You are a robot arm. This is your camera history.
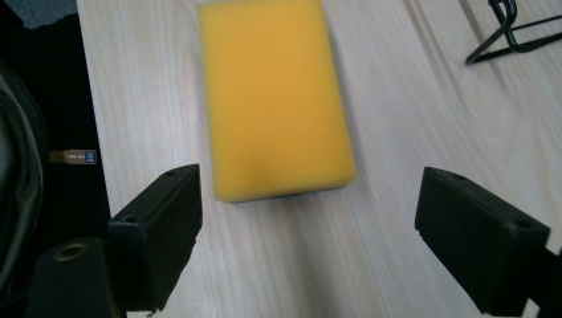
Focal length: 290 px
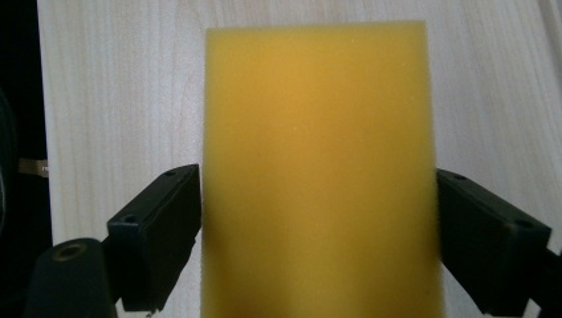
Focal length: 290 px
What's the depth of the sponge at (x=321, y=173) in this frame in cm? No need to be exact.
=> Approximately 7 cm
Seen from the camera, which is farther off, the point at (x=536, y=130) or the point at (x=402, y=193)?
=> The point at (x=536, y=130)
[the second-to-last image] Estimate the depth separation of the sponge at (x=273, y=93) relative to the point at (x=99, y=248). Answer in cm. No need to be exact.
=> Approximately 9 cm
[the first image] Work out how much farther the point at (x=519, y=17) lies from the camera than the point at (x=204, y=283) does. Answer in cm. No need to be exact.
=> Approximately 3 cm
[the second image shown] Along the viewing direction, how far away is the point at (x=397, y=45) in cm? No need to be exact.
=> Approximately 8 cm
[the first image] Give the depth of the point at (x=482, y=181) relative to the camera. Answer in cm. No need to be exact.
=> Approximately 17 cm
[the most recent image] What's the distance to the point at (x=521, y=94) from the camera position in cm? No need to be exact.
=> Approximately 12 cm
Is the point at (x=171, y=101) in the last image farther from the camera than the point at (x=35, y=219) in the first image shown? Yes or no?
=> No
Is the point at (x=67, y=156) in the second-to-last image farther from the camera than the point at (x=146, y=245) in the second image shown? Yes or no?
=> Yes
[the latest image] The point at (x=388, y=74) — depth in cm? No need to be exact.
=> Approximately 8 cm
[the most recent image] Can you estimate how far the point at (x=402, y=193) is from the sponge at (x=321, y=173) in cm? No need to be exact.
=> Approximately 2 cm
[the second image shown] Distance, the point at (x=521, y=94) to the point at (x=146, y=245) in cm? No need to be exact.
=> Approximately 15 cm
